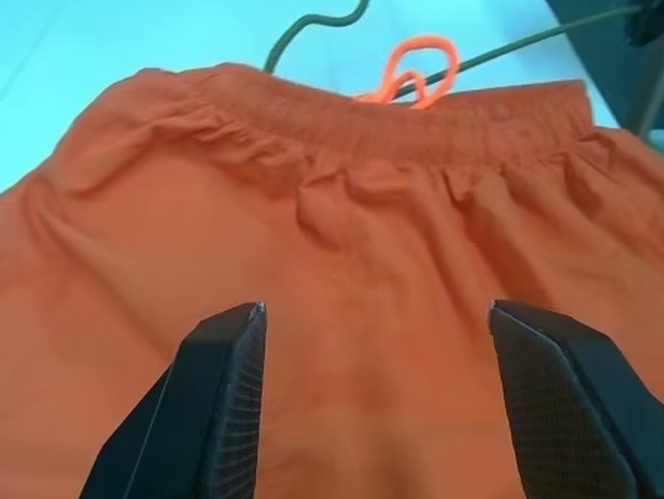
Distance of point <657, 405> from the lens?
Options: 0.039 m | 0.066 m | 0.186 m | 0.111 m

0.066 m

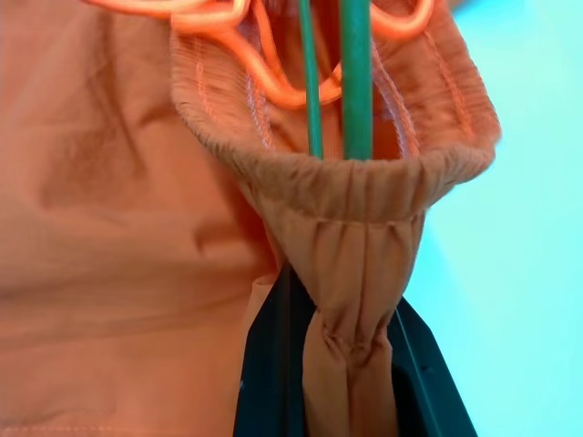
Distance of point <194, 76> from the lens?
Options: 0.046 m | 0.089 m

0.089 m

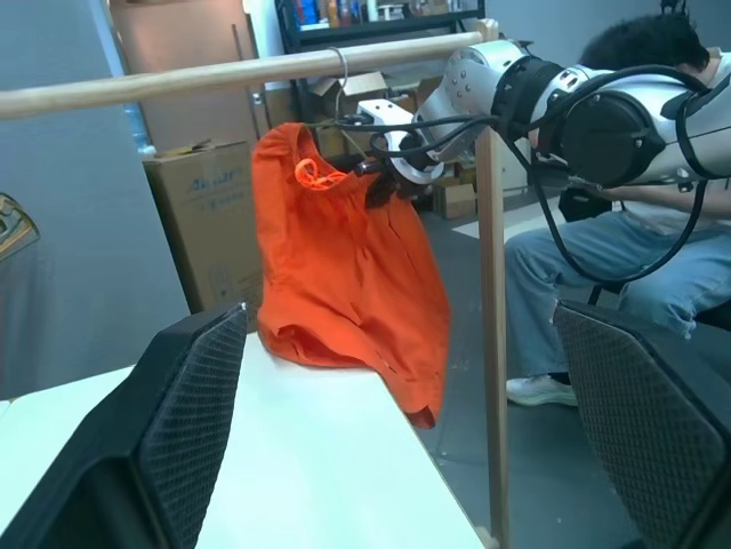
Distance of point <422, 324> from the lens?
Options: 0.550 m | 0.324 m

0.550 m

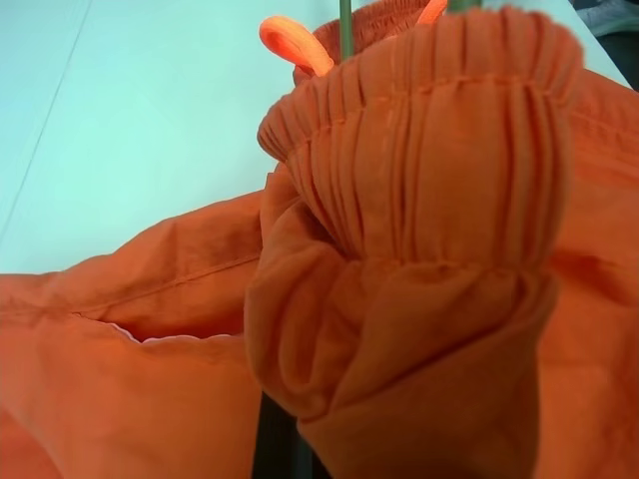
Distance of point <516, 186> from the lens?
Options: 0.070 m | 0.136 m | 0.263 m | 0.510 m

0.070 m

